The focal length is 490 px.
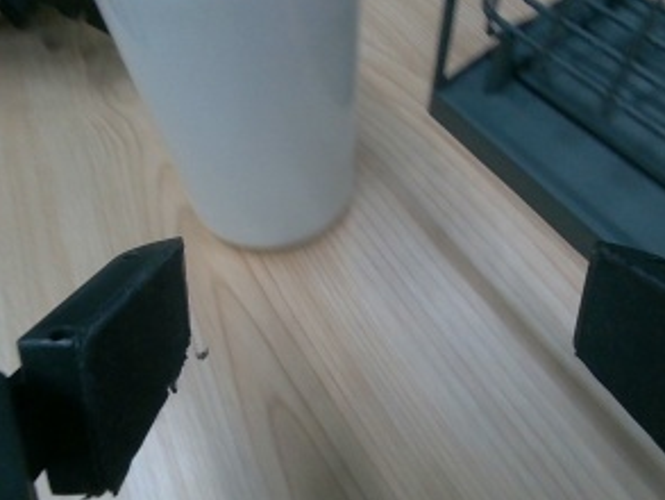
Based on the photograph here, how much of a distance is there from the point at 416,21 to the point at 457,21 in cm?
2.2

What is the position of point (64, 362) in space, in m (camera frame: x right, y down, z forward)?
(-0.033, 0.014, 0.061)

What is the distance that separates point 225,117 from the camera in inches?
5.15

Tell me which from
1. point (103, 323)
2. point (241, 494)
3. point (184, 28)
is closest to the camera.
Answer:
point (103, 323)

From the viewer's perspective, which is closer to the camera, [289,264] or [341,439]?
[341,439]

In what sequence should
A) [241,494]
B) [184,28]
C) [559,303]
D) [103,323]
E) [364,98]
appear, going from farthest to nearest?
[364,98]
[559,303]
[241,494]
[184,28]
[103,323]

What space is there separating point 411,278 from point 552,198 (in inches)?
2.32

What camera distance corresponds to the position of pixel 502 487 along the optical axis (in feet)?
0.446

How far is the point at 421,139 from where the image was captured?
21.6cm

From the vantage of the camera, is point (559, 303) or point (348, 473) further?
point (559, 303)

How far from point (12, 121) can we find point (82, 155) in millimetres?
50

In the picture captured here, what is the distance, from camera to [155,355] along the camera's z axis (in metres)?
0.080

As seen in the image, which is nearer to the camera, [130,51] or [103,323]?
[103,323]

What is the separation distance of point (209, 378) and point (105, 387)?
0.309 feet

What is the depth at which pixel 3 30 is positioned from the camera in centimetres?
28.3

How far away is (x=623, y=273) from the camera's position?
0.082m

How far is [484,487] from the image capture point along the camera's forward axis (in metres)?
0.136

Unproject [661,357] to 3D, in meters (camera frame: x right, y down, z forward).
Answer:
(0.050, 0.016, 0.075)

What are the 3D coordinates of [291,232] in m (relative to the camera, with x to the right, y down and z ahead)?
(-0.015, -0.006, 0.177)

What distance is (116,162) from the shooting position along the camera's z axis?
0.215 meters

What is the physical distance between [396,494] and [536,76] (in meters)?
0.165

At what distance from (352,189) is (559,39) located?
0.108 metres

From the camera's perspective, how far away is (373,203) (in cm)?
19.6
